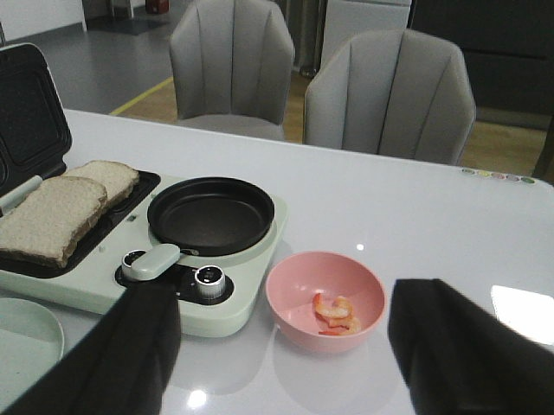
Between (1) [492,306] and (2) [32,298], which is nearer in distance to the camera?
(2) [32,298]

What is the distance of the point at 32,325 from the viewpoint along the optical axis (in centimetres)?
47.2

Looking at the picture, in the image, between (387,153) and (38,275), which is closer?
(38,275)

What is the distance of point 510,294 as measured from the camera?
56.6cm

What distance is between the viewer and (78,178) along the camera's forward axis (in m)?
0.572

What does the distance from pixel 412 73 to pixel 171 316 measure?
128.1cm

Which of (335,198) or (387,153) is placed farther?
(387,153)

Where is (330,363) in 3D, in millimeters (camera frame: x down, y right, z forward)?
(178, 59, 459)

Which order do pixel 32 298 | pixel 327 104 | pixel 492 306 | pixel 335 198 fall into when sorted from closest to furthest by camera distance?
pixel 32 298
pixel 492 306
pixel 335 198
pixel 327 104

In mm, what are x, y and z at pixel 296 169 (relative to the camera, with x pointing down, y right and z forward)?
(-56, 42, 830)

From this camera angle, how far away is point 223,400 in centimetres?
41.6

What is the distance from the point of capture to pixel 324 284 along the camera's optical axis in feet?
1.712

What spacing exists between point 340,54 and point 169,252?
993 millimetres

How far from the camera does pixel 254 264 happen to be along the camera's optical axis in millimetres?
498

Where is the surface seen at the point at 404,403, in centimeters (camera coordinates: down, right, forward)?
(20.3, 12.8, 42.4)

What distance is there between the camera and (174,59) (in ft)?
5.397

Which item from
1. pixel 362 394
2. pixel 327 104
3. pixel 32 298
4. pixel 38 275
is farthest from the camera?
pixel 327 104

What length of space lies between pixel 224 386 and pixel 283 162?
1.640ft

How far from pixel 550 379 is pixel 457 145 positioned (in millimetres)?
1201

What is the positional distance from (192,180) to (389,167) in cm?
42.7

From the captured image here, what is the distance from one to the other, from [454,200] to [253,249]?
1.407ft

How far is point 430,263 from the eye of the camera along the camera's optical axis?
0.612 m

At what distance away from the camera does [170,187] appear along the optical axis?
59.6 cm
